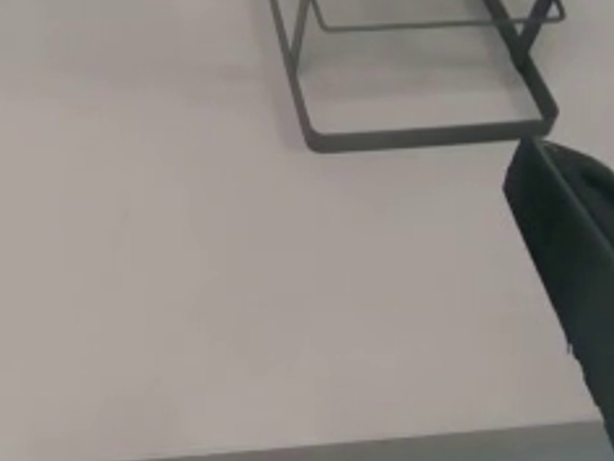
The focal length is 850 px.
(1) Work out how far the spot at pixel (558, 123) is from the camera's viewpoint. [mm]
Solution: Its depth is about 456 millimetres.
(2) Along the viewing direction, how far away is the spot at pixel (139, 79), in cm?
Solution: Depth: 44.3 centimetres.
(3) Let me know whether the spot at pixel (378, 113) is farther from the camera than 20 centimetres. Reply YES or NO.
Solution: YES
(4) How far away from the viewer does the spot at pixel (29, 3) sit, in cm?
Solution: Roughly 47.5 centimetres.
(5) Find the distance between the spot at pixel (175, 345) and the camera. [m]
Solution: 0.346 metres or so.
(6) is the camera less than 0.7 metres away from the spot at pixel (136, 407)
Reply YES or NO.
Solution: YES
